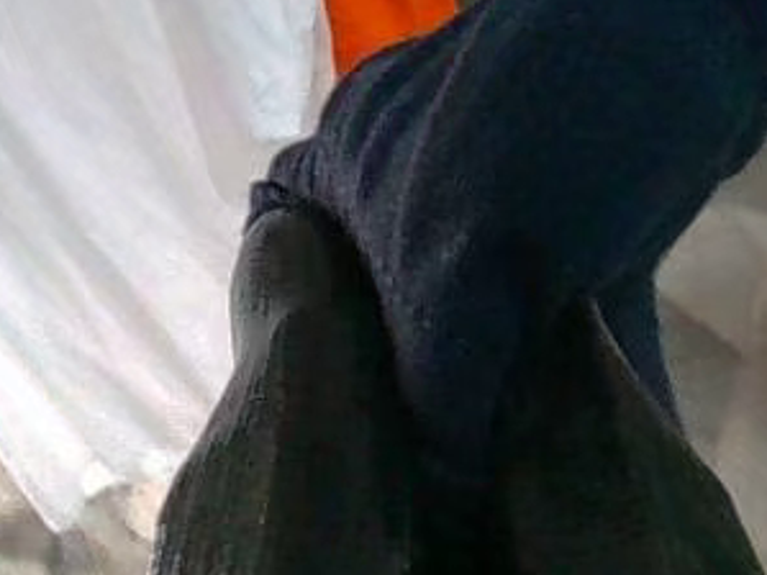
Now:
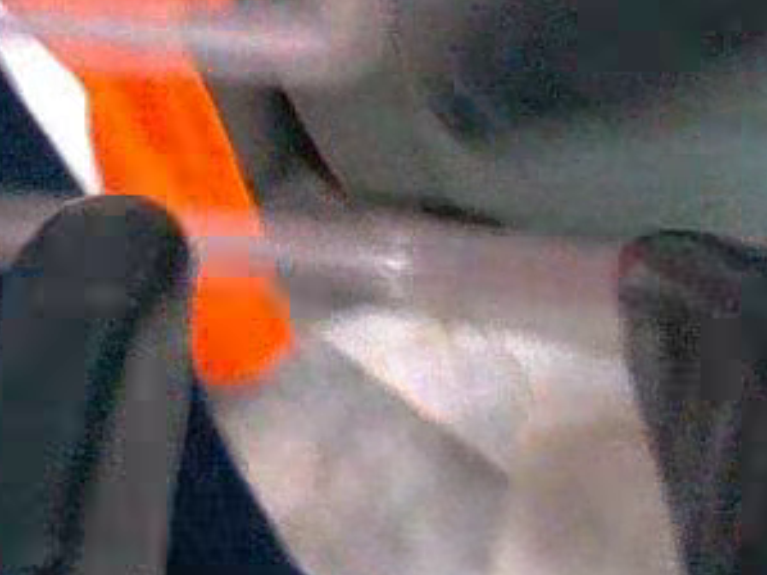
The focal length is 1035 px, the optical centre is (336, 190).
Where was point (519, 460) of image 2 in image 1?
[753, 339]
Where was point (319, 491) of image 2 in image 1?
hidden
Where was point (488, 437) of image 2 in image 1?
[719, 306]
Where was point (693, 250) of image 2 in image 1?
on the gripper
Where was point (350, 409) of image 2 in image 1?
hidden
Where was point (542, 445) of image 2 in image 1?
out of view
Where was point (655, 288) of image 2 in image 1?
on the gripper
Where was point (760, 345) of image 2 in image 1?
on the gripper
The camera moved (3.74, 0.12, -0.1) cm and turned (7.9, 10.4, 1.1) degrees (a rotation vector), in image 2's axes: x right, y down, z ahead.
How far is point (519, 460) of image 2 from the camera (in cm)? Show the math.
In image 1: (753, 339)
Lens distortion: small
Corrected for the turn = (753, 339) rotated by (-7.9, -10.4, -1.1) degrees = (560, 470)
Parallax in x = 560 - 519 = 41 px
Pixels from centre = 560 - 336 = 224 px
Depth = (focal length * move right - pixels from centre * move ahead) / parallax = (1035 * 3.74 - 224 * (-0.1)) / 41 = (3870.9 - (-22.4)) / 41 = 3893.3 / 41 = 95.0 cm
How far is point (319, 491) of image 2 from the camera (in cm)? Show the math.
In image 1: hidden, so can't triangulate
Depth ≈ 98.6 cm
